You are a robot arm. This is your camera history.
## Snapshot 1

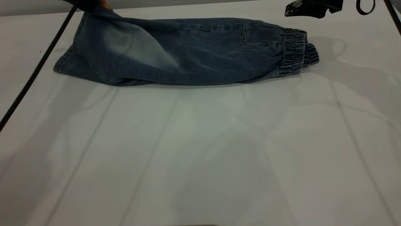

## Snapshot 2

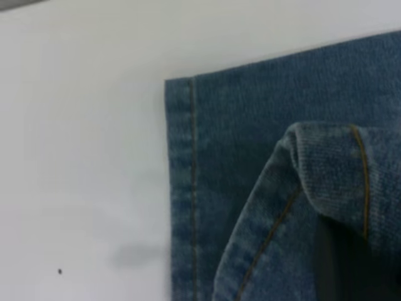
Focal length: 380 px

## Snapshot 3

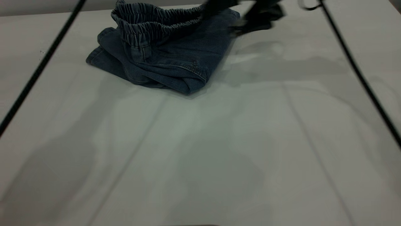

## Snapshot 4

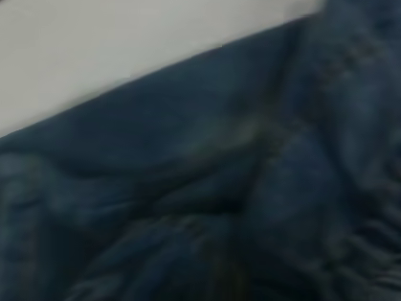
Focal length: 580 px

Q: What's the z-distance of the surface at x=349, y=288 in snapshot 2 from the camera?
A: Roughly 0.086 m.
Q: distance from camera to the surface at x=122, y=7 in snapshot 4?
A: Roughly 0.394 m.
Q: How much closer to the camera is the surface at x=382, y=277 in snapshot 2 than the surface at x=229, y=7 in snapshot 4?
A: 0.301 m.
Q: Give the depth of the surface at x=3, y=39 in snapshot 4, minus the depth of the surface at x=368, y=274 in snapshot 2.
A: 0.300 m.
